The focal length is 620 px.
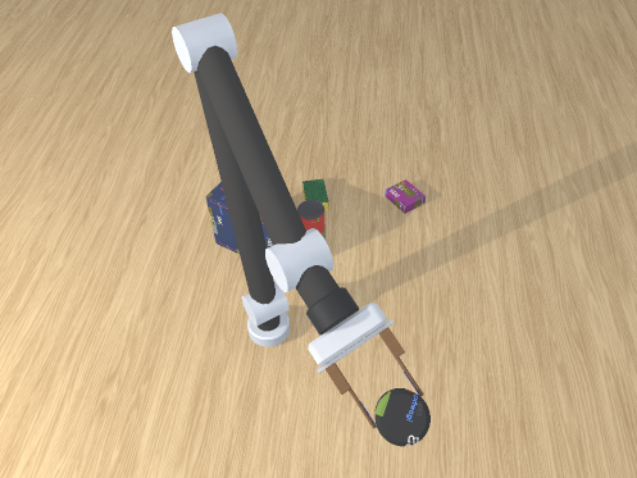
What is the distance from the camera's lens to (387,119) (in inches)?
75.03

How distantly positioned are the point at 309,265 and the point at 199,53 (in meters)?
0.357

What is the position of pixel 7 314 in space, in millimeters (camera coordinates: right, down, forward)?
(-722, 175, 1444)

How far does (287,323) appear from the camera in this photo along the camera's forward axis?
53.56 inches

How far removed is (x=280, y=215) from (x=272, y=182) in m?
0.051

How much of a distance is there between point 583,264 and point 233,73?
0.995m

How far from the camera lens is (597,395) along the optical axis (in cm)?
125.6

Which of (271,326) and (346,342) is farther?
(271,326)

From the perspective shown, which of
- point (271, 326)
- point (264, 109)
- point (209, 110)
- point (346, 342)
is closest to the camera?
point (346, 342)

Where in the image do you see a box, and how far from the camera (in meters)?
[405,196], 1.632 meters

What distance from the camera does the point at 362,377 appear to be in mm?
1302

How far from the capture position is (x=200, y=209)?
1.662 meters

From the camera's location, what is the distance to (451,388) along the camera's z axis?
1277 millimetres

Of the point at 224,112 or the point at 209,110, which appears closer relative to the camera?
the point at 224,112

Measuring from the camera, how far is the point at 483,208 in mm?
1631

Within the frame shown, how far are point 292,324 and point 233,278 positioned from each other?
0.200m

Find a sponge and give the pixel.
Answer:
[315,191]

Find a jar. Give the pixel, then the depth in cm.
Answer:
(401, 417), 80.8 cm

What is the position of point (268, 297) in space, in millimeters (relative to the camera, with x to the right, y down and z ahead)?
(-103, 121, 1275)

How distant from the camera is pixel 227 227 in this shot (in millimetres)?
1493
